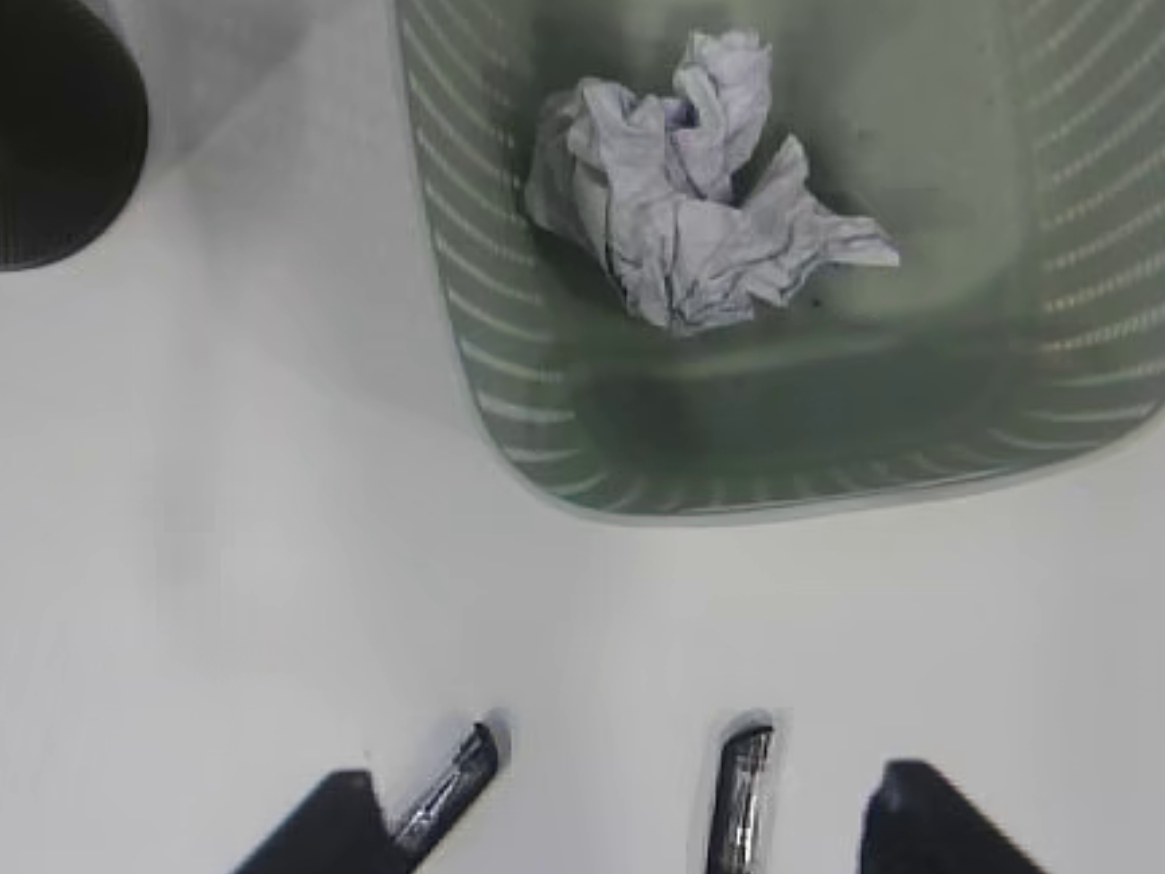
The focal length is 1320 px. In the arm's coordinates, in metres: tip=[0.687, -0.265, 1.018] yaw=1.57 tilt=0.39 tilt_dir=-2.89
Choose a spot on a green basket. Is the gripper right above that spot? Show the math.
Green basket: at (994, 92)
Going straight down, the gripper lands at: (685, 580)
Error right in the image ~ 0.079 m
Error up in the image ~ 0.126 m
Image right, in the arm's axes = (cos(yaw), sin(yaw)) = (cos(1.57), sin(1.57)) = (0.001, 1.000)
Image up, in the arm's axes = (-sin(yaw), cos(yaw)) = (-1.000, 0.001)
Move = error right * image right + error up * image up = 0.079 * (0.001, 1.000) + 0.126 * (-1.000, 0.001) = (-0.126, 0.079) m
Target = tip + move = (0.687, -0.265) + (-0.126, 0.079) = (0.561, -0.186) m
Length of the move = sqrt((-0.126)**2 + 0.079**2) = 0.149 m
Lined up (within 0.02 m)? 0.149 >= 0.02, so no
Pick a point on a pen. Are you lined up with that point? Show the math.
Pen: at (738, 818)
Going straight down, the gripper lands at: (685, 580)
Error right in the image ~ 0.014 m
Error up in the image ~ -0.061 m
Image right, in the arm's axes = (cos(yaw), sin(yaw)) = (cos(1.57), sin(1.57)) = (0.001, 1.000)
Image up, in the arm's axes = (-sin(yaw), cos(yaw)) = (-1.000, 0.001)
Move = error right * image right + error up * image up = 0.014 * (0.001, 1.000) + (-0.061) * (-1.000, 0.001) = (0.061, 0.014) m
Target = tip + move = (0.687, -0.265) + (0.061, 0.014) = (0.748, -0.251) m
Length of the move = sqrt(0.061**2 + 0.014**2) = 0.063 m
Lined up (within 0.02 m)? 0.063 >= 0.02, so no
